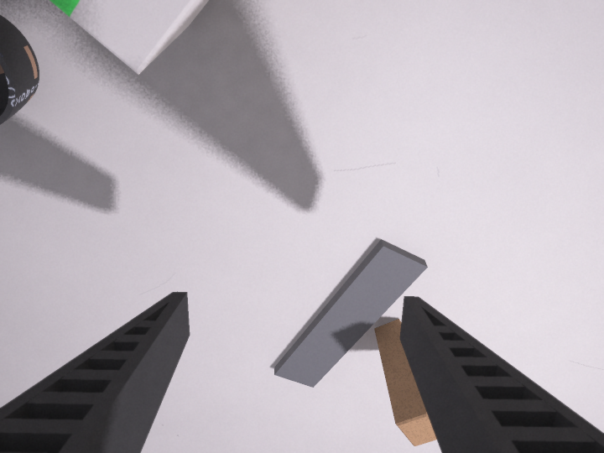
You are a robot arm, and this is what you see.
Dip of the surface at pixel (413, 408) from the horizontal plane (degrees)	90
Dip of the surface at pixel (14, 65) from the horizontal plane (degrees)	89
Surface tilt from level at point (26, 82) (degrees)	87
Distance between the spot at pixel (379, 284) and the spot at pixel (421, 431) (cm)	7
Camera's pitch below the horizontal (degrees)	55
